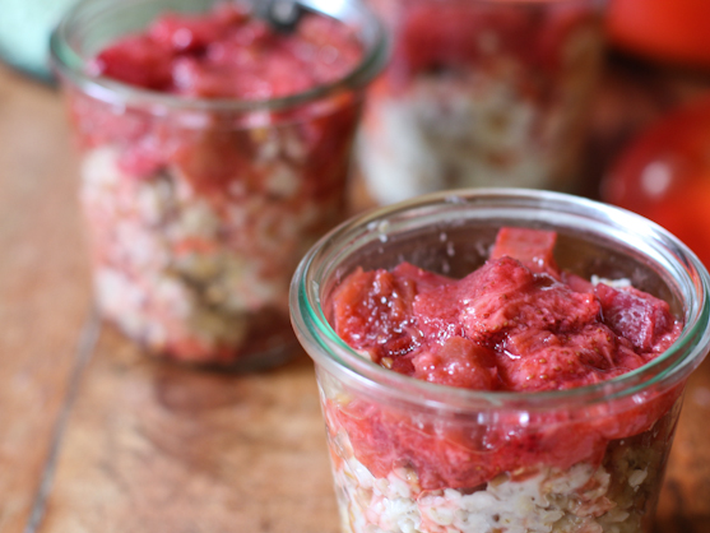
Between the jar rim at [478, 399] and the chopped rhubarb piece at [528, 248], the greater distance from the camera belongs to the chopped rhubarb piece.
